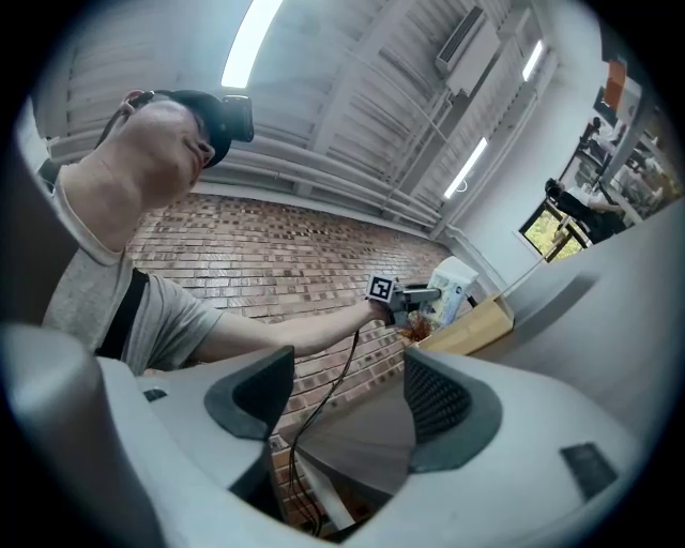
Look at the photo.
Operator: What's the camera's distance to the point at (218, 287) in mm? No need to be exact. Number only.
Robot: 613
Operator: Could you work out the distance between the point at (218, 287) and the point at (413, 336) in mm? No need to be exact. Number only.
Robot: 909
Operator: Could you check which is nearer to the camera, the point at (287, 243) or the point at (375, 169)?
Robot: point at (287, 243)
